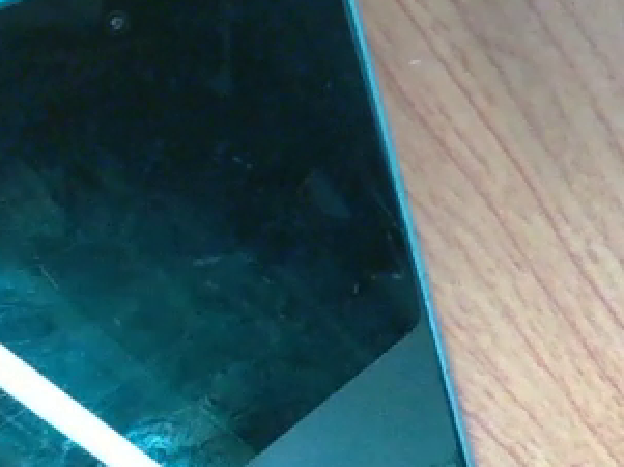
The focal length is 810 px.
**Question:** If I'm looking through this camera, how far away is the spot at pixel column 484, row 241?
(a) 8.8 cm (b) 13.5 cm (c) 5.7 cm
**Answer:** b

**Question:** Are the camera and the spot at pixel column 463, row 202 separated by more than 5.4 cm?
(a) No (b) Yes
**Answer:** b

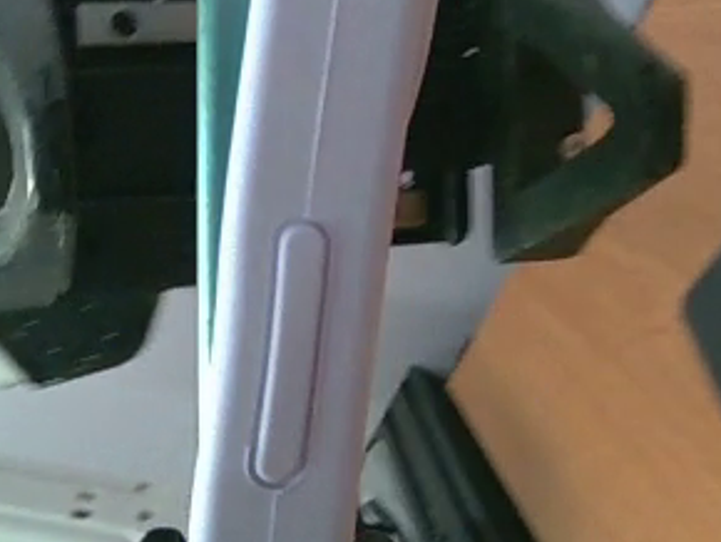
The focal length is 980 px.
**Question:** If I'm looking through this camera, how far away is the spot at pixel column 456, row 321?
(a) 695.1 cm (b) 334.3 cm (c) 160.8 cm (d) 77.3 cm
**Answer:** d

**Question:** Are the camera and the spot at pixel column 416, row 421 separated by more than 40 cm?
(a) No (b) Yes
**Answer:** b

